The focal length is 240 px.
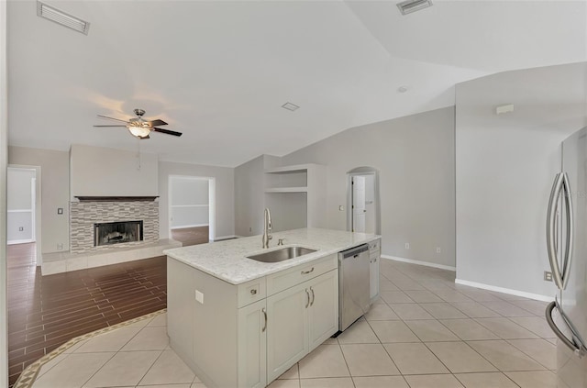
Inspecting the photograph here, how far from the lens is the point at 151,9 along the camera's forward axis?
2.29 meters

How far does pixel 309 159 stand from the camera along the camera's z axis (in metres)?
6.93

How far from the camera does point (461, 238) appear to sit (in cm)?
388

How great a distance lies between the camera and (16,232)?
704 cm

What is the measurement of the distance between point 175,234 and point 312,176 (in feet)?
18.6

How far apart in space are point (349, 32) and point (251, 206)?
555 centimetres

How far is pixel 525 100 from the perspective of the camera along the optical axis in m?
3.36

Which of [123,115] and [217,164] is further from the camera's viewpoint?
[217,164]

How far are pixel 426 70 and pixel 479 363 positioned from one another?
12.0ft

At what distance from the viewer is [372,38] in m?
3.05

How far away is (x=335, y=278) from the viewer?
7.85 feet

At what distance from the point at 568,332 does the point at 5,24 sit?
102 inches

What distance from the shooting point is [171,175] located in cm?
680

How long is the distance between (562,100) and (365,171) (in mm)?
3255

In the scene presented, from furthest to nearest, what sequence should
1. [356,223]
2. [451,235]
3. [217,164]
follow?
[217,164], [356,223], [451,235]

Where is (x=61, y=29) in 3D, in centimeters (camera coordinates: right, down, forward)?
(-226, -160, 238)

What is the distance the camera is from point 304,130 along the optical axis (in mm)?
6000

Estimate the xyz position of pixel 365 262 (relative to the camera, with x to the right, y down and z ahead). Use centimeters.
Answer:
(82, 79, 278)

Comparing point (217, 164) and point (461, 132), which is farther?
point (217, 164)

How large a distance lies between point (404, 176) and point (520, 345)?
11.1 ft

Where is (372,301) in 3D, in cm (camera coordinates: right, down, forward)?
(99, 134, 303)

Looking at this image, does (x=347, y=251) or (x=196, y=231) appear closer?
(x=347, y=251)

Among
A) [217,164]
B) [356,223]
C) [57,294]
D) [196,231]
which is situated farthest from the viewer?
[196,231]
